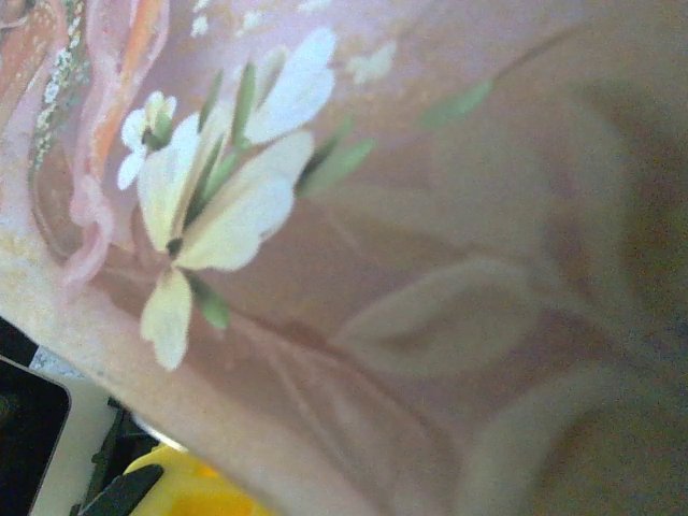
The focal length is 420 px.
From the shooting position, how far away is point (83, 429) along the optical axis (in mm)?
130

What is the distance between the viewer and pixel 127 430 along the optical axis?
0.428ft

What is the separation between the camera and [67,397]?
12.7 centimetres

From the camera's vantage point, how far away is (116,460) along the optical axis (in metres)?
0.13

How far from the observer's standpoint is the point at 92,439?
0.434 feet

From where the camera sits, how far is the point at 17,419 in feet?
0.37
